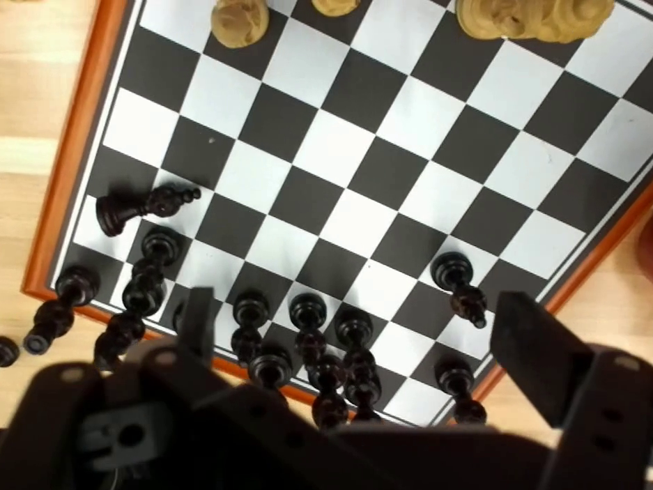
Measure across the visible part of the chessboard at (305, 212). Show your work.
True size: about 41.1 cm
Edges: (42, 212), (644, 212)
Apparent size = 644 - 42 = 602 px
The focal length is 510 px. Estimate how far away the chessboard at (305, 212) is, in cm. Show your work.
Depth = focal length * true size / apparent size = 510 * 41.1 / 602 = 34.8 cm
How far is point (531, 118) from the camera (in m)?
0.31
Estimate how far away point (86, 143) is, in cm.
33.8
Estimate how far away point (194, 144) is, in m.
0.33
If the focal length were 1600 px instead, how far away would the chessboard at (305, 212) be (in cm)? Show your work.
Depth = focal length * true size / apparent size = 1600 * 41.1 / 602 = 109.2 cm
